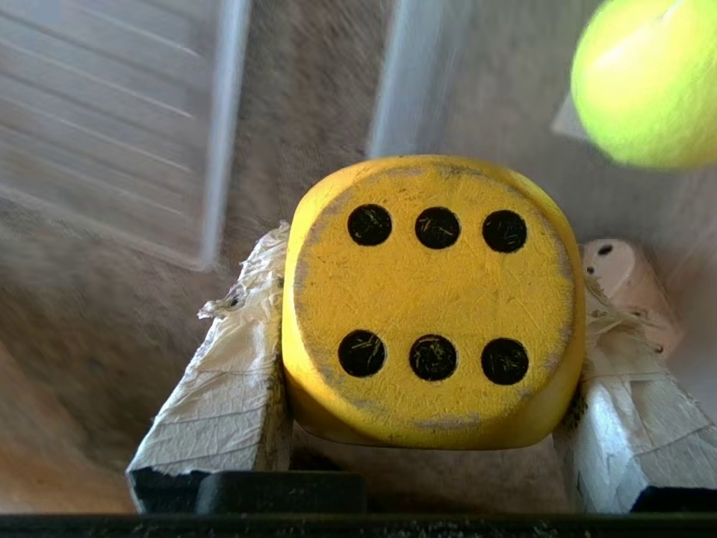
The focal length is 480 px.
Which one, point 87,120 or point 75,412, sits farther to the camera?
point 75,412

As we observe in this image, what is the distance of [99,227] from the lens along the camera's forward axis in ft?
1.12

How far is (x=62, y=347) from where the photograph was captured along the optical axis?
0.45m

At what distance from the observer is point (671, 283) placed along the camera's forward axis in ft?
0.83

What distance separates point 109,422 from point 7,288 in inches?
7.19

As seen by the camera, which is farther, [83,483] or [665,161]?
[83,483]

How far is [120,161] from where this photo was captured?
0.987 feet

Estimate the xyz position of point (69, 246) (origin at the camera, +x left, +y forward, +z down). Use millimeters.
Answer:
(216, 362, -17)

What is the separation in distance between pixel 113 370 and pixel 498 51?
422 mm

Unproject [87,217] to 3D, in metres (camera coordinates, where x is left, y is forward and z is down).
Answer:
(0.189, 0.338, -0.036)

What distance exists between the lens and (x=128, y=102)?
0.28 metres

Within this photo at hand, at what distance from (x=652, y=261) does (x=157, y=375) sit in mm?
398

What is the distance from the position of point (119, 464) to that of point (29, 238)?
32.8cm

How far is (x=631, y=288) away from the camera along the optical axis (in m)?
0.21

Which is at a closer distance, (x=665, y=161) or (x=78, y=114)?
(x=665, y=161)

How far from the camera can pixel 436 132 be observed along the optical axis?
23.5cm

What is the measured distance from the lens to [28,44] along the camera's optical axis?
26.9cm
